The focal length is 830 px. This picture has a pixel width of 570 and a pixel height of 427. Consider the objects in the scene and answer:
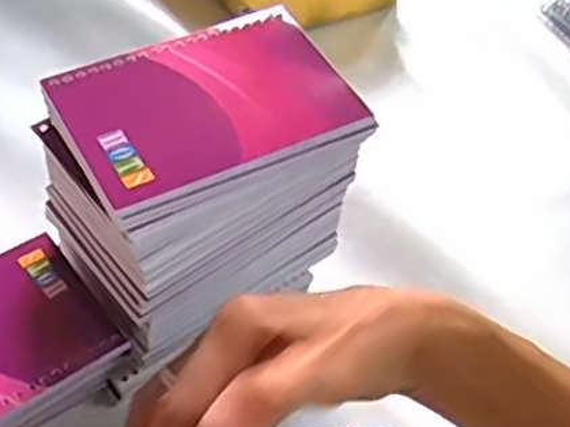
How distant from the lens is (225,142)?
1.171 ft

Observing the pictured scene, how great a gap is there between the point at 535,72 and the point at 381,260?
0.229 m

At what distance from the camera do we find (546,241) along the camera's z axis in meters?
0.539

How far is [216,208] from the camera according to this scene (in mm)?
358

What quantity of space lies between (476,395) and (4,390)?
0.672 ft

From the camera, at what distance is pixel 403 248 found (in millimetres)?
504

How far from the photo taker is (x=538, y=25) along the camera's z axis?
68.3cm

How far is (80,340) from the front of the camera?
38.2 cm

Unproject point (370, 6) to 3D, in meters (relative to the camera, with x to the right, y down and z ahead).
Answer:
(0.064, -0.163, 0.657)

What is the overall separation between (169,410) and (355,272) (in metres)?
0.209

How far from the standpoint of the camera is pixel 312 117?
0.378 m

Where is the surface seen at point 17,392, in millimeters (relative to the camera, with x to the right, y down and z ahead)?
(-120, 80, 360)

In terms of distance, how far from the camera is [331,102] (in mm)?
385

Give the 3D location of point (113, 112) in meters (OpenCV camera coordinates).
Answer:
(-0.076, -0.044, 0.354)

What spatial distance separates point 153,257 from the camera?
34.6 cm
